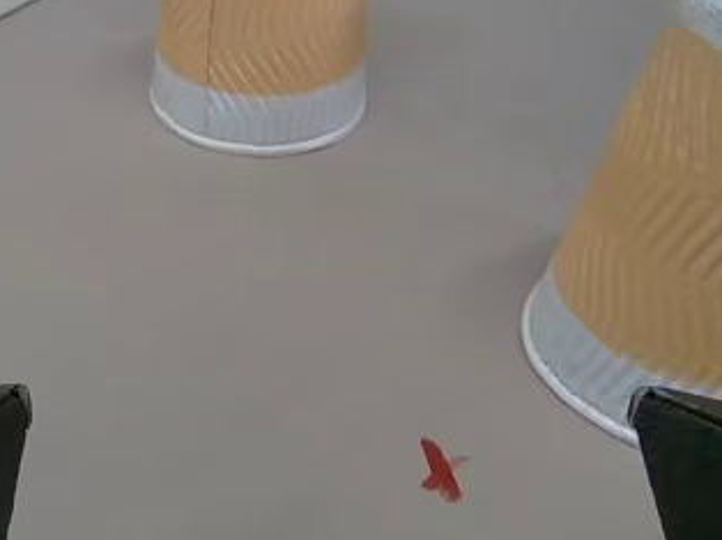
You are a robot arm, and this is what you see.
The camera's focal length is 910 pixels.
- lens-to-point at x=159, y=228 distance (inches): 9.8
- the point at x=341, y=219 camera distance (inches): 10.2
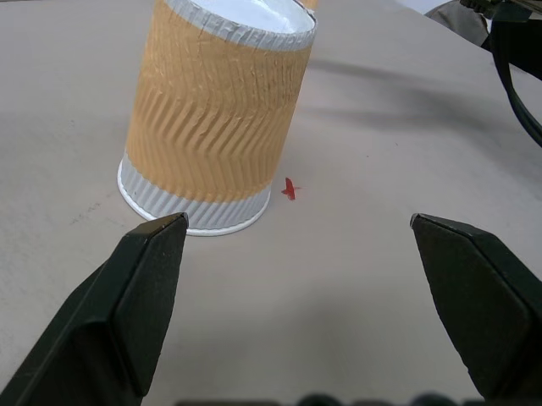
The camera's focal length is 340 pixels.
- lens-to-point at x=101, y=226 distance (inches): 5.4
- the point at x=207, y=205 camera distance (inches): 5.7
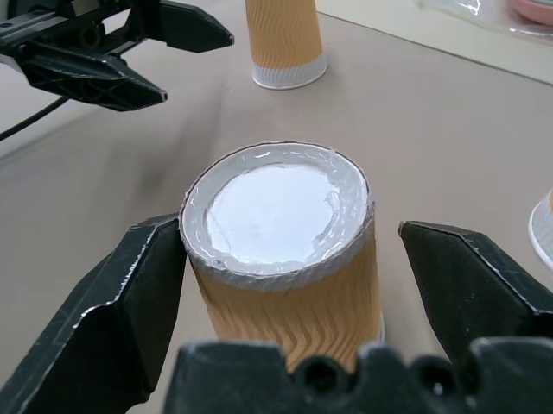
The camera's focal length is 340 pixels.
- lens-to-point at x=166, y=179 distance (inches): 9.8
- the point at x=402, y=341 camera distance (inches): 5.6
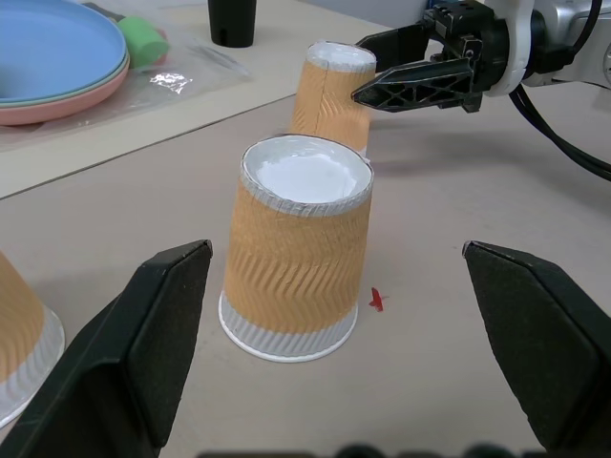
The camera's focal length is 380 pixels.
- lens-to-point at x=368, y=322 distance (inches): 7.9
- the point at x=32, y=272 camera distance (inches): 8.0
